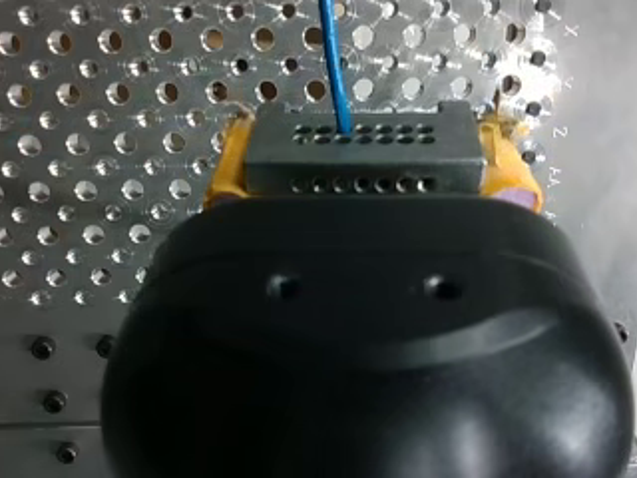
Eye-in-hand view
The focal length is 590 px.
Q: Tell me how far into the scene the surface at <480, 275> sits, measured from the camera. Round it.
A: 8 centimeters.
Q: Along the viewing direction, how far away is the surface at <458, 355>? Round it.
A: 7 centimeters.
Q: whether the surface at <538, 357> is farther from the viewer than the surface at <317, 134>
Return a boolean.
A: False
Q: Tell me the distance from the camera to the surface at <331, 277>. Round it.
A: 8 centimeters.
